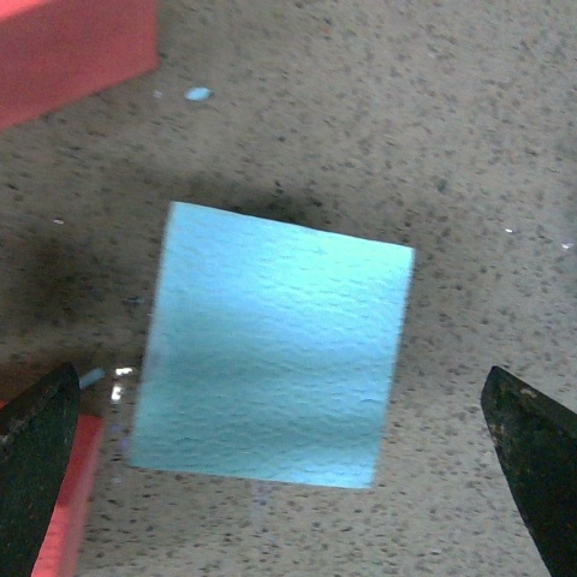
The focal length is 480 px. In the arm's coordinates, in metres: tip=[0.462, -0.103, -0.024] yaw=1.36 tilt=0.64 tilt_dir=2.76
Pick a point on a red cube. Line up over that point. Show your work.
Red cube: pixel (4, 60)
Where the gripper would land: (273, 380)
Gap right in the image ≈ -0.065 m
Gap up in the image ≈ 0.075 m
Image right, in the arm's axes = (cos(yaw), sin(yaw)) = (cos(1.36), sin(1.36)) = (0.209, 0.978)
Image up, in the arm's axes = (-sin(yaw), cos(yaw)) = (-0.978, 0.209)
Move = gap right × image right + gap up × image up = -0.065 × (0.209, 0.978) + 0.075 × (-0.978, 0.209) = (-0.087, -0.048) m
Goal = tip + move = (0.462, -0.103) + (-0.087, -0.048) = (0.375, -0.151) m
Distance to move = √((-0.087)² + (-0.048)²) = 0.099 m
Lined up before the move (within 0.02 m)? 0.099 ≥ 0.02, so no
